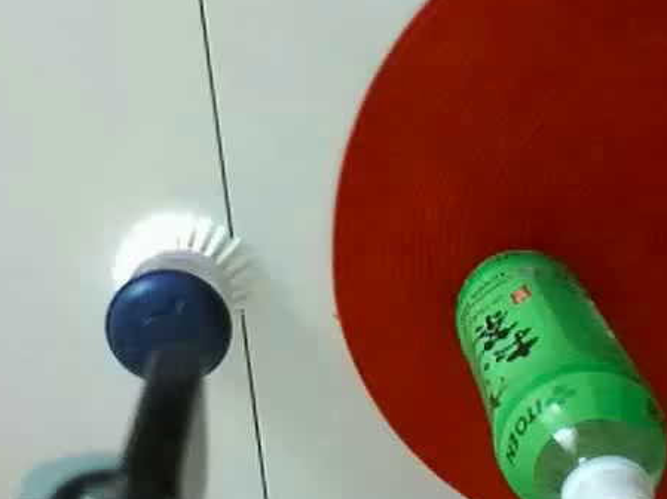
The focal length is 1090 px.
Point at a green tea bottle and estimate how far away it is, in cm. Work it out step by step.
Pixel: (574, 413)
Endpoints: (494, 446), (633, 366)
Span in pixels = sqrt((633 - 494)**2 + (446 - 366)**2) = 160 px
Actual span ~ 6.2 cm
Depth = focal length * actual span / span in pixels = 1090 * 6.2 / 160 = 42.2 cm
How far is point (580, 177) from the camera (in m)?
0.539
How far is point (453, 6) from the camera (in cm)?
51.5
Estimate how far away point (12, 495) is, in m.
0.608
